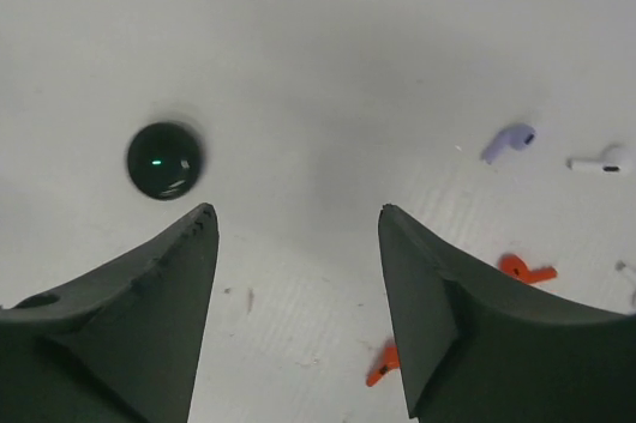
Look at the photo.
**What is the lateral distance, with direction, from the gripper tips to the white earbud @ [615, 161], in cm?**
18.3 cm right.

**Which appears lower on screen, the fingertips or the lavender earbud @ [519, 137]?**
The fingertips are lower in the frame.

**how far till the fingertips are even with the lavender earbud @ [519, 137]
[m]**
0.102 m along the approach axis.

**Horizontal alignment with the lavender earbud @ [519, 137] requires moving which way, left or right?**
Pretty sure it's right.

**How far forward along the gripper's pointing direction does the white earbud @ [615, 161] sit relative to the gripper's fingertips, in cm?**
8.9 cm from the fingertips.

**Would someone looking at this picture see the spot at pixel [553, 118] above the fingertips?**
Yes.

